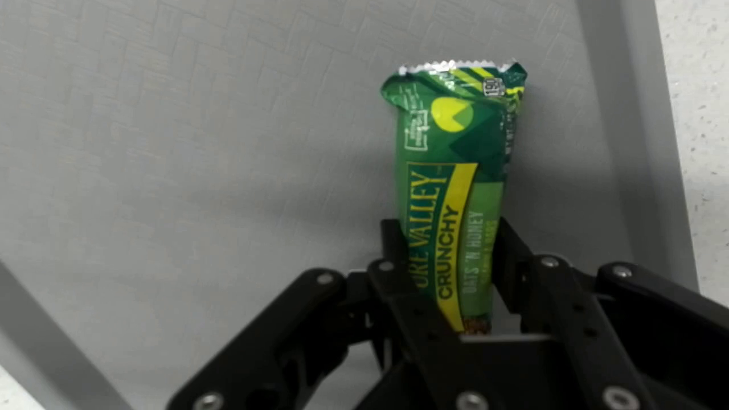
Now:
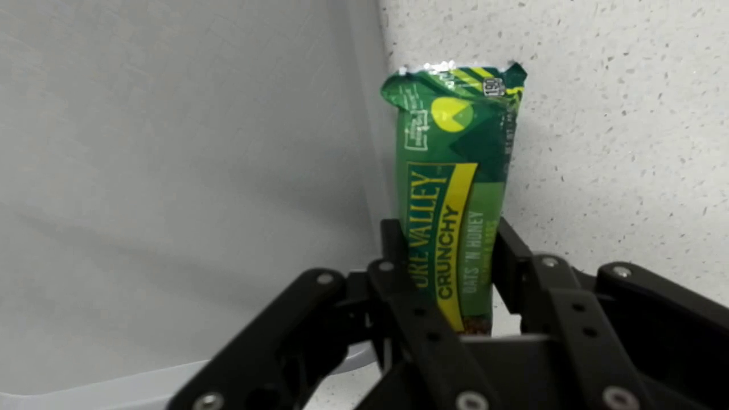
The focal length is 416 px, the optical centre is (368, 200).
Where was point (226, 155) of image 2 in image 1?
hidden
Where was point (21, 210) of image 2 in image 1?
hidden
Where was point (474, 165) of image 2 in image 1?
moved
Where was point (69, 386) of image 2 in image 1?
out of view
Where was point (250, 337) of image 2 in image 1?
on the gripper
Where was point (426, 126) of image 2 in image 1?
moved
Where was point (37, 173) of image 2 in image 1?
hidden
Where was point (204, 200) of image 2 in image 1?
hidden
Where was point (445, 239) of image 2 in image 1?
moved
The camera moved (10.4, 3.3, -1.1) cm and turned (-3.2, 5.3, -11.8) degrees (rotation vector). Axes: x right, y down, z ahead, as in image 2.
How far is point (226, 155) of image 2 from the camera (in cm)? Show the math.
Match in image 1: hidden, so can't triangulate
Depth by eye ≈ 21.2 cm
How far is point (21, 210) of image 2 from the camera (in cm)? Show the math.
Match in image 1: hidden, so can't triangulate
Depth by eye ≈ 21.4 cm
